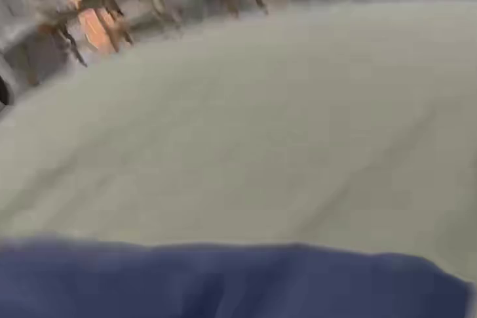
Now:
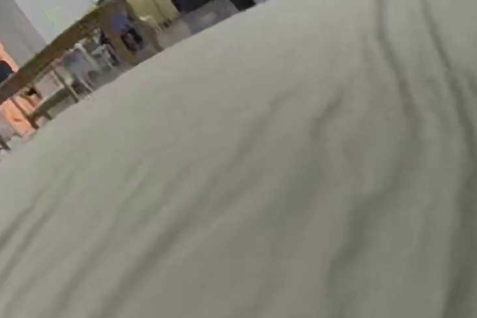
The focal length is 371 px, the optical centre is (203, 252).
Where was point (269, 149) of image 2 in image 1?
[430, 170]
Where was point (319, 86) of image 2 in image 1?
out of view
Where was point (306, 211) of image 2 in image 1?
[474, 260]
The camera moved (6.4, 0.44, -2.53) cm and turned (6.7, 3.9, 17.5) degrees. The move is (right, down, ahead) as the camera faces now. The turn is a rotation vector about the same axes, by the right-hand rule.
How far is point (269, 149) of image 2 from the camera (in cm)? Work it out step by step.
Same point in image 1: (430, 170)
Lens distortion: too large to triangulate
Depth ≈ 23.9 cm
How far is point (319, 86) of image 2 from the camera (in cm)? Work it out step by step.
Same point in image 1: out of view, so can't triangulate
Depth ≈ 27.1 cm
